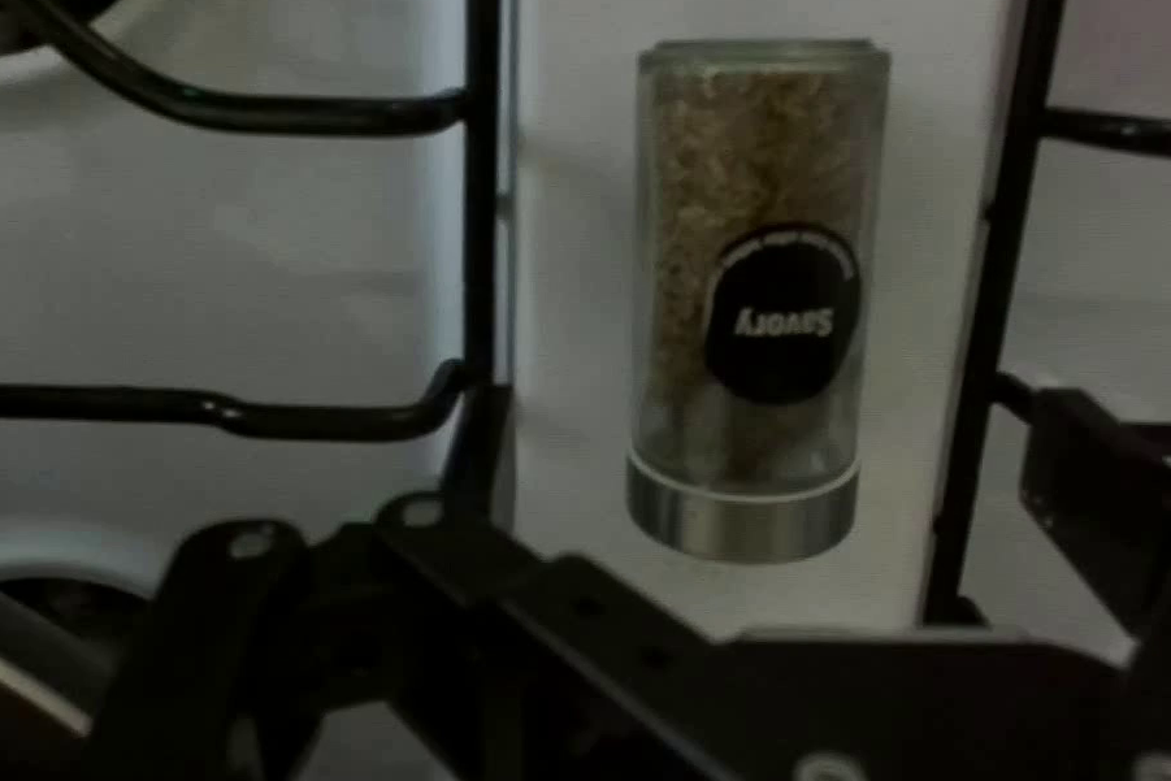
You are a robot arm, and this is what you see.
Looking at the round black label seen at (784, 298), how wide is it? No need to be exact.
3 centimeters.
